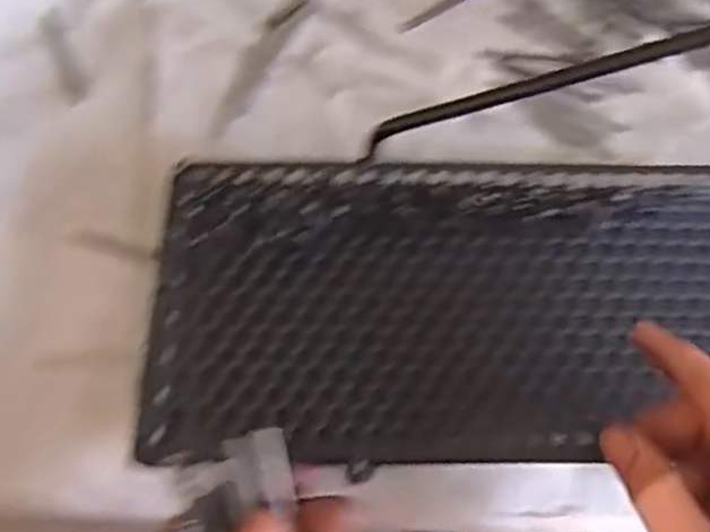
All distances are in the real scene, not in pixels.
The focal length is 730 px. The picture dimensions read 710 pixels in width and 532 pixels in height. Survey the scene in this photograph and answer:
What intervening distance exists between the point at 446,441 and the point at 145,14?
0.318 metres

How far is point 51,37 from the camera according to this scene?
0.489m

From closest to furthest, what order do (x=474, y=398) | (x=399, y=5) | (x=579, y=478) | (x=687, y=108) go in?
(x=474, y=398), (x=579, y=478), (x=687, y=108), (x=399, y=5)

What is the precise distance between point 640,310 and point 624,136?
0.431 feet

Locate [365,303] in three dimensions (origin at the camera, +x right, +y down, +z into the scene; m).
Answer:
(0.007, 0.017, 0.351)

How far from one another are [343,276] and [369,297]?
0.64 inches

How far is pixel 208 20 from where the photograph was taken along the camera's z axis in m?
0.468

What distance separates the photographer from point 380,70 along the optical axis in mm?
450

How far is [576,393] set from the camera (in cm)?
32.6

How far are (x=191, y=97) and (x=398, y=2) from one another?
14.0 centimetres

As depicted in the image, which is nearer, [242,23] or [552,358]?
[552,358]

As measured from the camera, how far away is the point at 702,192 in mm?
340

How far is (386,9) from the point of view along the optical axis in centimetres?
46.3

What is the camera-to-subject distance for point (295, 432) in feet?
1.108

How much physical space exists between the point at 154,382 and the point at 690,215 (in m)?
0.263

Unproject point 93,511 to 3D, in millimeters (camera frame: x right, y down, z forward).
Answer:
(-125, 121, 403)

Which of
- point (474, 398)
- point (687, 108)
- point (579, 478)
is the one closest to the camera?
point (474, 398)

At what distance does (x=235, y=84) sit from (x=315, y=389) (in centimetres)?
20.6

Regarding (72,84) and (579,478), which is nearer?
(579,478)

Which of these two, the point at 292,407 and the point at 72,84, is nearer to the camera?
the point at 292,407

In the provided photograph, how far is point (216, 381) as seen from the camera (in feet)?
1.141

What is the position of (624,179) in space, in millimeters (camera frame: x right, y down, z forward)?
(135, -43, 346)

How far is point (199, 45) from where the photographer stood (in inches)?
18.18
